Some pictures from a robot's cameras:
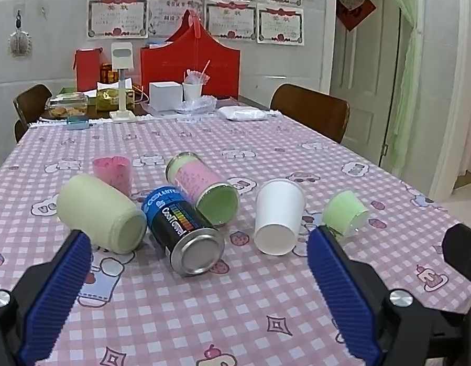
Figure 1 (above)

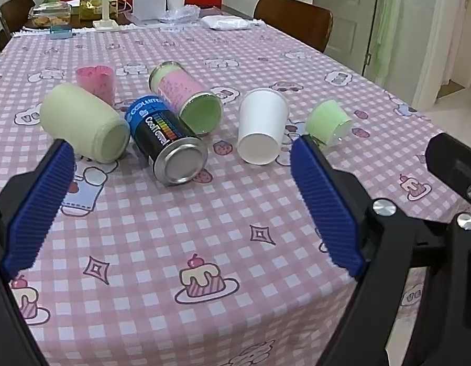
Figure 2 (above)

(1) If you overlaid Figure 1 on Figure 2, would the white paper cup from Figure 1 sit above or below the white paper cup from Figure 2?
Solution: below
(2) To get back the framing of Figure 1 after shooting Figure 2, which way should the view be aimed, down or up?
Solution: up
